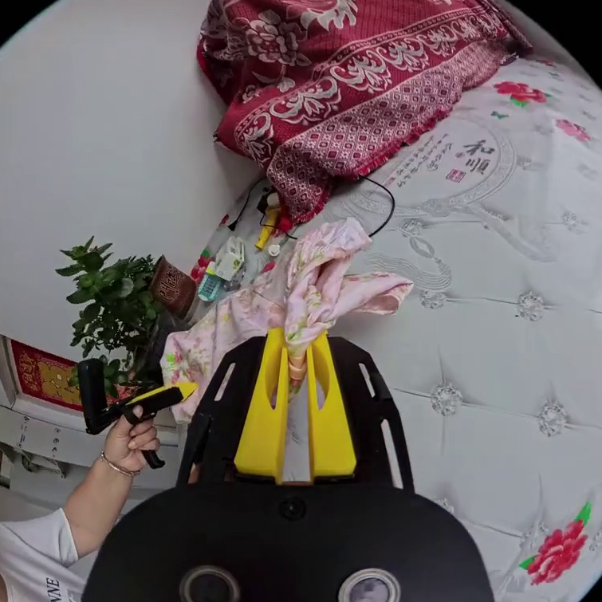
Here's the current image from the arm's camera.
Farther one, the spot at (369, 443) or the spot at (302, 456)? -> spot at (302, 456)
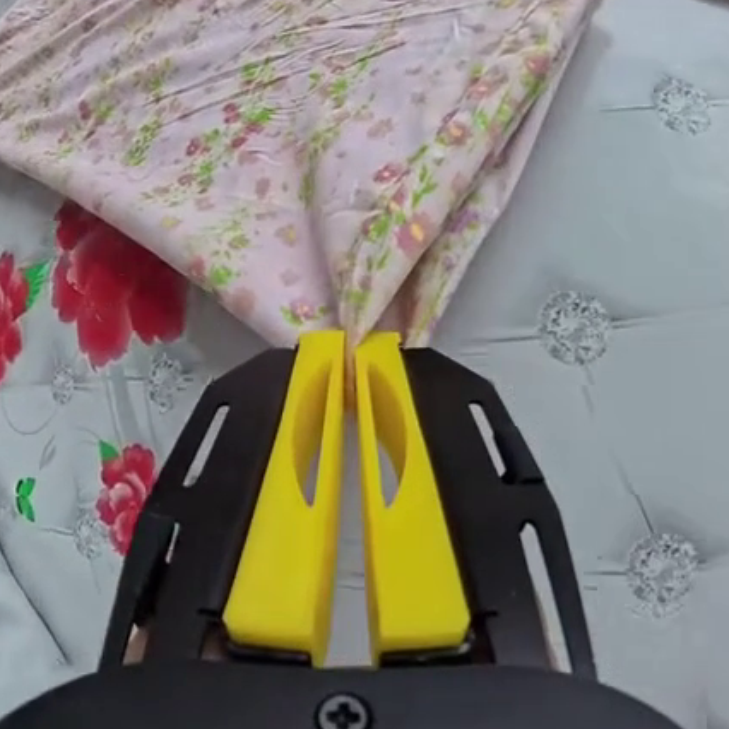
Farther one, the spot at (681, 575) or the spot at (567, 118)? -> spot at (567, 118)
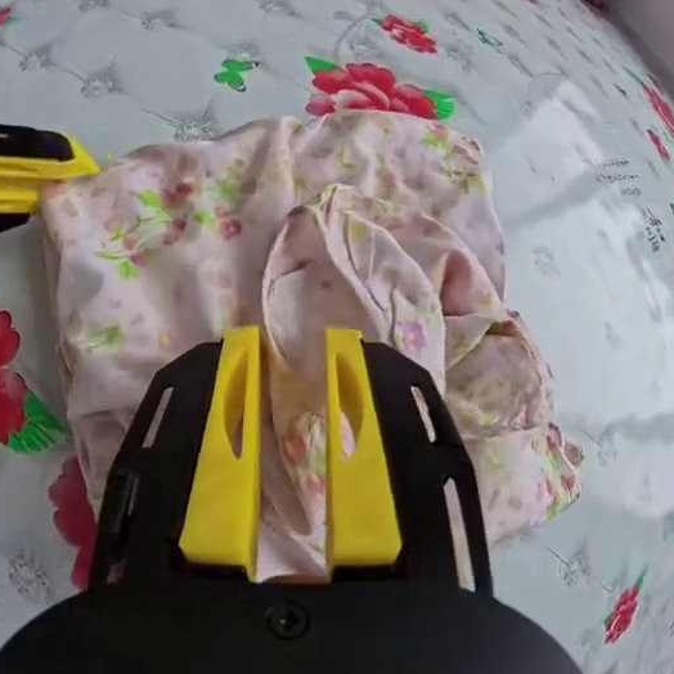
Farther one, the spot at (227, 115) or the spot at (521, 239)? -> spot at (521, 239)
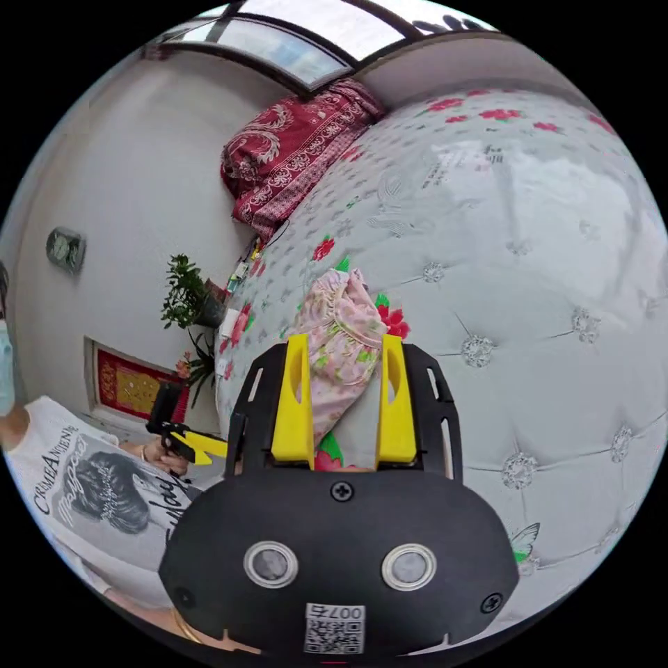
Farther one, the spot at (396, 329) or the spot at (215, 231)? -> spot at (215, 231)
